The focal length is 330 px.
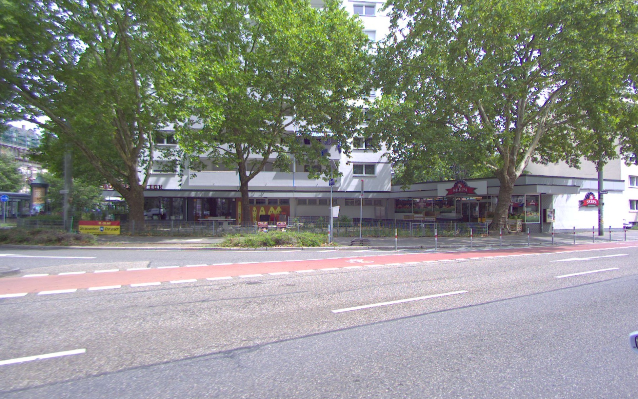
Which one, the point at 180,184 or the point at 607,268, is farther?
the point at 180,184

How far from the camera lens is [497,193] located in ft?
75.5

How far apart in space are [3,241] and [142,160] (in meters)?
14.7

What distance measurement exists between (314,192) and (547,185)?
752 inches

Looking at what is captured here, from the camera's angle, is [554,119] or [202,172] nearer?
[554,119]

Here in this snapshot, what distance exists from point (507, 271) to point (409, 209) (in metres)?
26.0

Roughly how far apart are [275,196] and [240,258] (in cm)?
2460

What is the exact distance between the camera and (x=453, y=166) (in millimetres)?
77692

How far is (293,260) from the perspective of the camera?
31.6ft

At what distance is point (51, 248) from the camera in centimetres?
1278

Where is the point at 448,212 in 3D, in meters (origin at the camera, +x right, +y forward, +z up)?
(11.70, 30.12, -1.15)

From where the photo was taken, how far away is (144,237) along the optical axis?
17696 mm

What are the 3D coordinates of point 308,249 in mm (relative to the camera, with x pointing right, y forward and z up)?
(-405, 13228, -1889)

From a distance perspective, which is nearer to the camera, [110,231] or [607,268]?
[607,268]

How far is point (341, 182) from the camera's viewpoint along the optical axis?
3494 cm

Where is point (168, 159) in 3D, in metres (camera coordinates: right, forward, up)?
(-13.10, 29.22, 3.38)

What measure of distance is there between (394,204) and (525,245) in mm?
20288

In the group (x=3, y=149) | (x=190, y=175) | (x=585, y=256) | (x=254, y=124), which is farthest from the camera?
(x=3, y=149)

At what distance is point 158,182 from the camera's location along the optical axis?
31.6 metres

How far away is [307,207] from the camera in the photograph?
34529 mm

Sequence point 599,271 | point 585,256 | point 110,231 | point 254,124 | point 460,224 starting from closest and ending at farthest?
point 599,271, point 585,256, point 254,124, point 110,231, point 460,224

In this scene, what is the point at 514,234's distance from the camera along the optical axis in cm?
2066

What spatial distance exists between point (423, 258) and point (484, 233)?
13.3m
